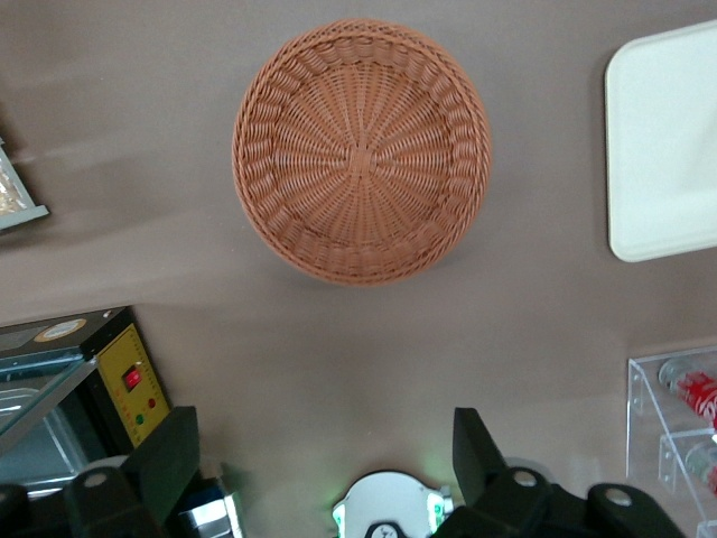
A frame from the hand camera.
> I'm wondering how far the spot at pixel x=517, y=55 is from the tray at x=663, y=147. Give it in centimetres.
21.6 centimetres
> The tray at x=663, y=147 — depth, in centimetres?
52.9 centimetres
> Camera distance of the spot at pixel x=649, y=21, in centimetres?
48.5 centimetres
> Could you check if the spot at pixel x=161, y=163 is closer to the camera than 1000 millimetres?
yes
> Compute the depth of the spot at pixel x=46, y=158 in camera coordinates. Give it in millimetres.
553 millimetres
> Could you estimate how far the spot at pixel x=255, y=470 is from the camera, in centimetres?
72.6 centimetres
